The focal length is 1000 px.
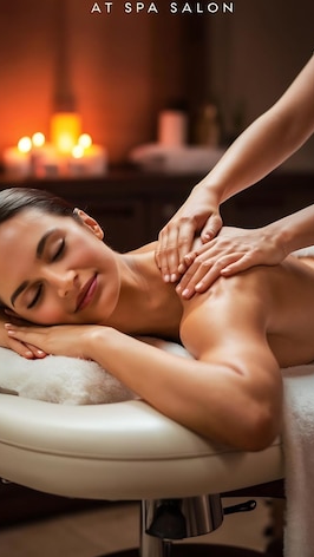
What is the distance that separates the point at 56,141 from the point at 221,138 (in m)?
0.57

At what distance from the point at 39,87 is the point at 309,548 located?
210 cm

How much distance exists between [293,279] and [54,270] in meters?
0.39

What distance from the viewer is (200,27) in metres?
3.35

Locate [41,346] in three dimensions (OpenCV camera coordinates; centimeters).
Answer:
(-17, 10, 152)

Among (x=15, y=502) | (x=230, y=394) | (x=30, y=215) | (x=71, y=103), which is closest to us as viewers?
(x=230, y=394)

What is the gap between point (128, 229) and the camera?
8.95 ft

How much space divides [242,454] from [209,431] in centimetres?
7

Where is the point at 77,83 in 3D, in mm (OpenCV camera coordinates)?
(-259, -634, 3230)

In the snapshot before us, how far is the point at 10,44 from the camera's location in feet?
10.1

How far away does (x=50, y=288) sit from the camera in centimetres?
151

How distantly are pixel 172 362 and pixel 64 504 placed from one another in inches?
60.4

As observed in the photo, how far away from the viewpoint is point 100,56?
3258 millimetres

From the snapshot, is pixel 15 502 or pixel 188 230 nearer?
pixel 188 230

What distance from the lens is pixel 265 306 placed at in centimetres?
150

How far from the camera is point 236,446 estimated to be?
1304 millimetres

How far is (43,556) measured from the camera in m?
2.52

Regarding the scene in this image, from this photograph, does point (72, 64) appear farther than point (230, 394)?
Yes

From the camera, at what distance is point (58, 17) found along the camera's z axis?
316cm

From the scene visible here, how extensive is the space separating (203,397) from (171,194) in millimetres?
1557

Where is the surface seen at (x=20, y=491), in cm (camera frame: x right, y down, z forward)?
(-36, 57, 268)

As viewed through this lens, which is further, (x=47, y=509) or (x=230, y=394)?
(x=47, y=509)

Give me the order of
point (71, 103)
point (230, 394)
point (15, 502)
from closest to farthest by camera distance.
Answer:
point (230, 394) → point (15, 502) → point (71, 103)
